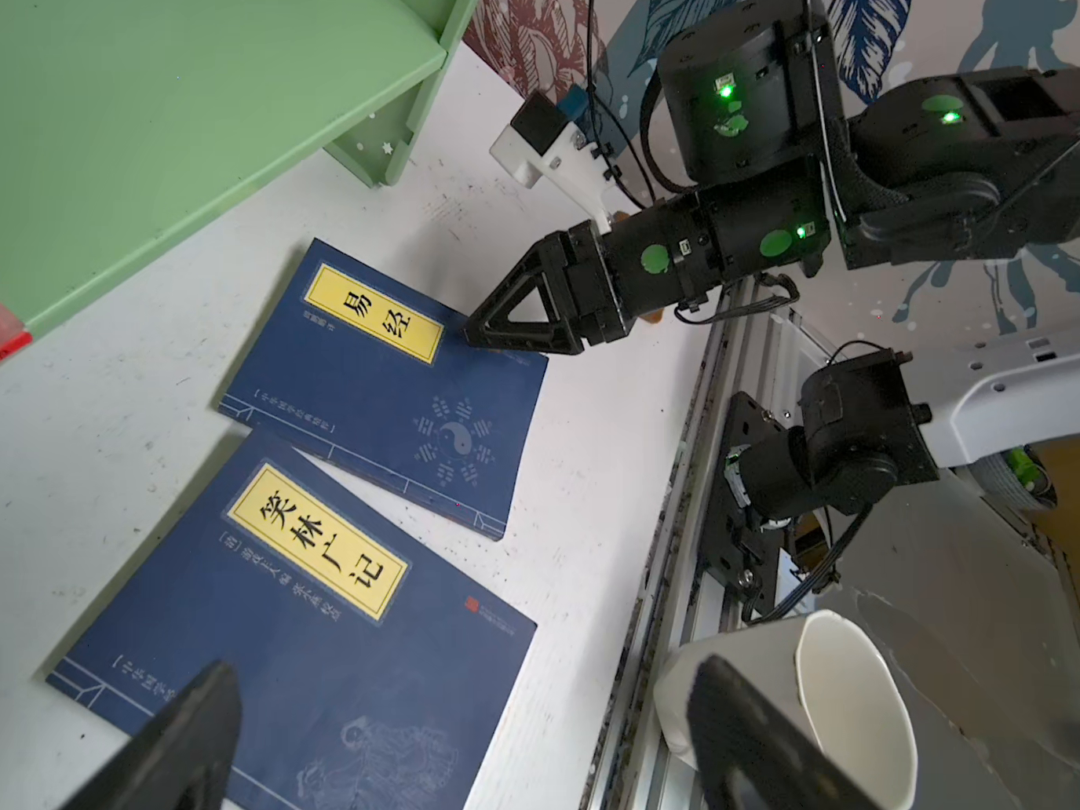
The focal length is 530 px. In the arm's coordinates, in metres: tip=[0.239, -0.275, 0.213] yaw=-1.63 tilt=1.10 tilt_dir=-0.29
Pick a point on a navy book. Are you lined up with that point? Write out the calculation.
Navy book: at (374, 651)
Where the gripper would land if lowered straight down: (277, 730)
Error right in the image ≈ 0.040 m
Error up in the image ≈ 0.032 m
Image right, in the arm's axes = (cos(yaw), sin(yaw)) = (cos(-1.63), sin(-1.63)) = (-0.059, -0.998)
Image up, in the arm's axes = (-sin(yaw), cos(yaw)) = (0.998, -0.059)
Move = error right × image right + error up × image up = 0.040 × (-0.059, -0.998) + 0.032 × (0.998, -0.059) = (0.030, -0.042) m
Goal = tip + move = (0.239, -0.275) + (0.030, -0.042) = (0.269, -0.317) m
Distance to move = √(0.030² + (-0.042)²) = 0.052 m
Lined up (within 0.02 m)? 0.052 ≥ 0.02, so no
